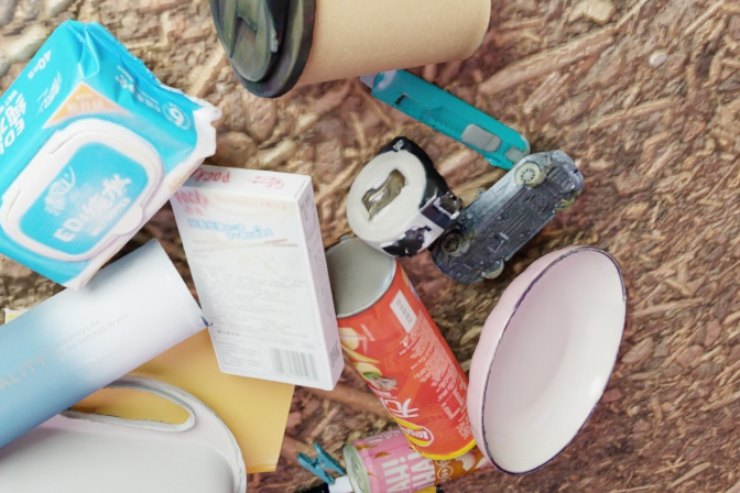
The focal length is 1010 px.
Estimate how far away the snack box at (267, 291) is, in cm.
63.2
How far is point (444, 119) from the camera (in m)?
0.64
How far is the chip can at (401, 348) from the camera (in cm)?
75.3
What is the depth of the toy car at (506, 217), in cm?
71.2
